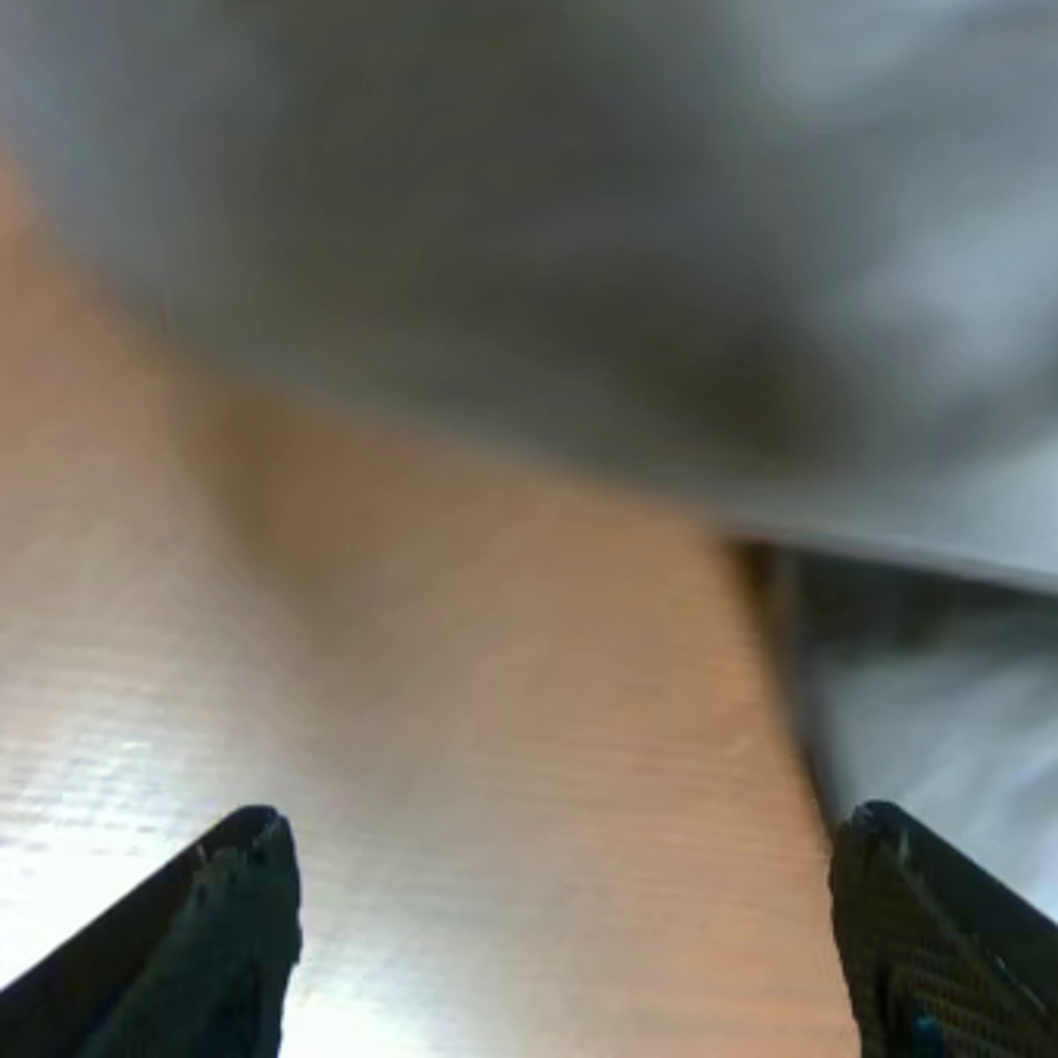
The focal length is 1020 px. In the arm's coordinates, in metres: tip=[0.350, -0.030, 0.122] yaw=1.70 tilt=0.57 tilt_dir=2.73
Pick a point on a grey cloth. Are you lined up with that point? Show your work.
Grey cloth: pixel (987, 251)
Going straight down, the gripper lands at: (374, 665)
Gap right in the picture ≈ 0.147 m
Gap up in the picture ≈ 0.100 m
Picture right, in the arm's axes = (cos(yaw), sin(yaw)) = (cos(1.70), sin(1.70)) = (-0.129, 0.992)
Picture up, in the arm's axes = (-sin(yaw), cos(yaw)) = (-0.992, -0.129)
Move = gap right × picture right + gap up × picture up = 0.147 × (-0.129, 0.992) + 0.100 × (-0.992, -0.129) = (-0.118, 0.133) m
Goal = tip + move = (0.350, -0.030) + (-0.118, 0.133) = (0.232, 0.103) m
Distance to move = √((-0.118)² + 0.133²) = 0.178 m
Lined up (within 0.02 m)? 0.178 ≥ 0.02, so no
